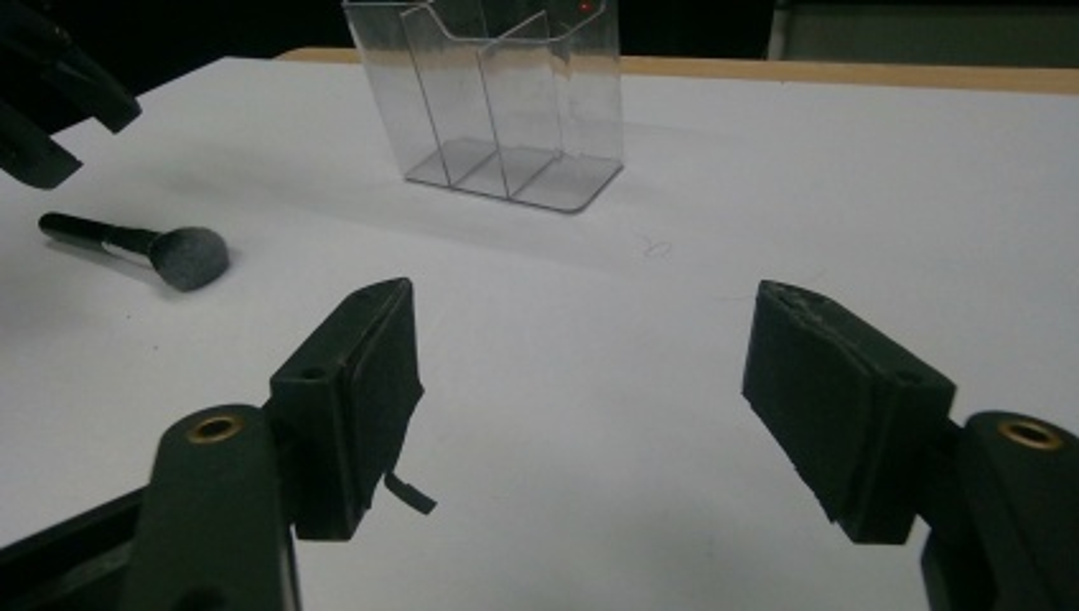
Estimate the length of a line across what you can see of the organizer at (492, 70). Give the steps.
True size ≈ 13.3 cm
Edge pixels: (377, 105), (619, 105)
Size in the image = 619 - 377 = 242 px
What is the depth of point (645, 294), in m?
0.23
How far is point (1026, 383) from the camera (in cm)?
17.4
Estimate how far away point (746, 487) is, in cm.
16.3
